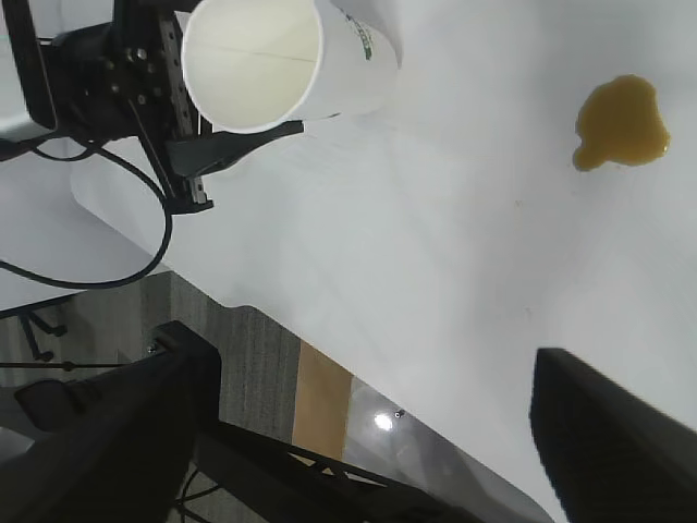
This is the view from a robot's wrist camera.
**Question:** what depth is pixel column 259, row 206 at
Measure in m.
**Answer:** It's roughly 0.484 m from the lens.

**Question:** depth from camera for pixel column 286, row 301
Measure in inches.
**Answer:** Somewhere near 18.9 in.

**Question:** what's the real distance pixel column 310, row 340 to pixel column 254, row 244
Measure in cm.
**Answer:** About 10.0 cm.

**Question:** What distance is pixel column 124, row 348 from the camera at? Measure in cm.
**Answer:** Depth: 244.3 cm.

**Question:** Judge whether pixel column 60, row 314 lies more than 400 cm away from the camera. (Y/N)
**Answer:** N

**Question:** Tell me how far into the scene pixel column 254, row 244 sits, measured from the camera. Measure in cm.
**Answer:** It's about 49.6 cm away.

